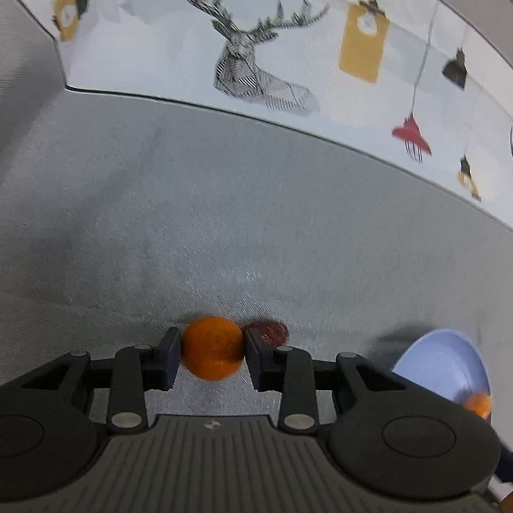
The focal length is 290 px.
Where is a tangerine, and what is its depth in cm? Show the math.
Location: (212, 347)
Endpoints: (212, 316), (212, 381)
Size in pixels = 381 - 316 = 65 px
Actual size ≈ 3.5 cm
Distance from the camera = focal length × actual size / size in pixels = 290 × 3.5 / 65 = 15.6 cm
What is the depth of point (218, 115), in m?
0.261
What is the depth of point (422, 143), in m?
0.315
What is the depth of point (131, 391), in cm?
7.4
